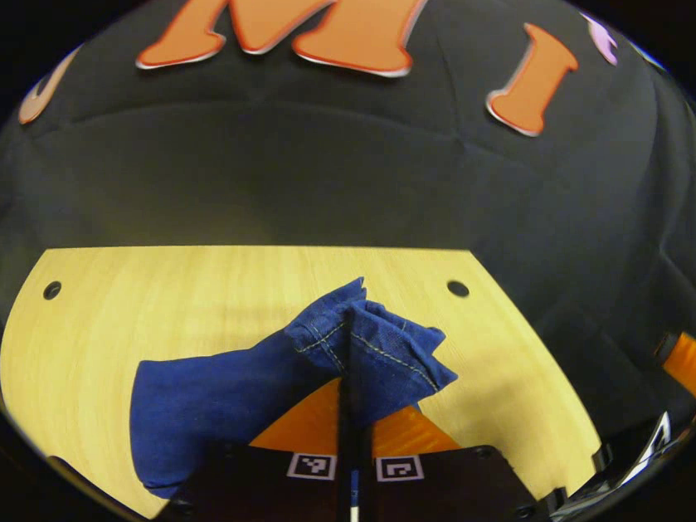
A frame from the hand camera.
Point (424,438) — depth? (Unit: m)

0.077 m

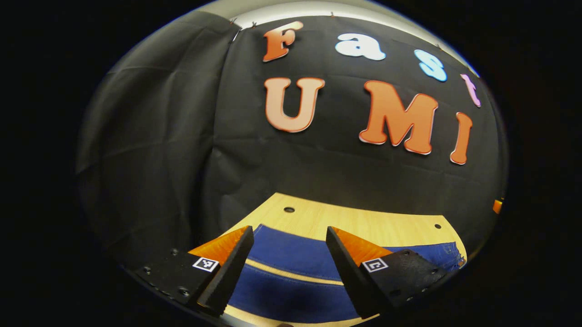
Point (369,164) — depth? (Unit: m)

0.596 m

